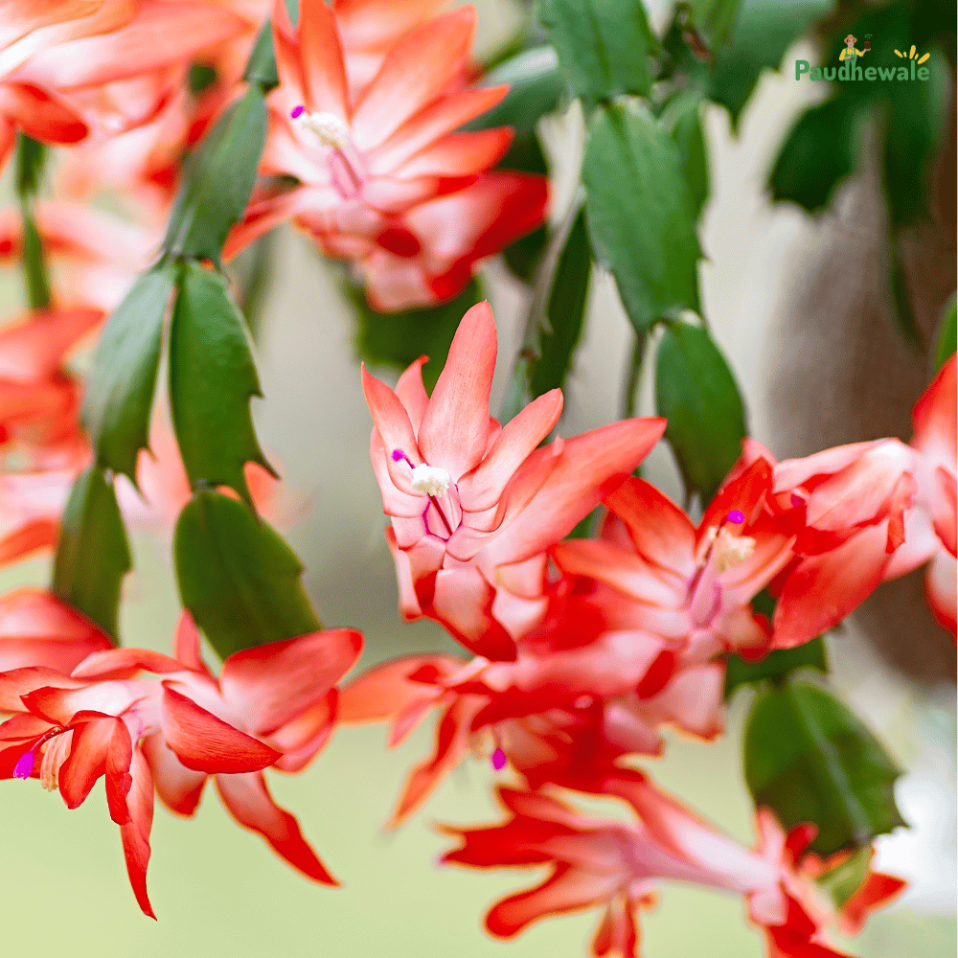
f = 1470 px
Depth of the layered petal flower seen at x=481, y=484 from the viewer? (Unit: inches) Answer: 10.2
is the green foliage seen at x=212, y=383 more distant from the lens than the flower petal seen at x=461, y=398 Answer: Yes.
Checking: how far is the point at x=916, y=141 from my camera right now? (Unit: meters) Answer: 0.400
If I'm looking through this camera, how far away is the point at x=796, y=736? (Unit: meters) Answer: 0.341
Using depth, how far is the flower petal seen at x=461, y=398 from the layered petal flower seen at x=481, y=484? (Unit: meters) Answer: 0.016
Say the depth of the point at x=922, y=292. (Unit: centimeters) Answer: 42.4
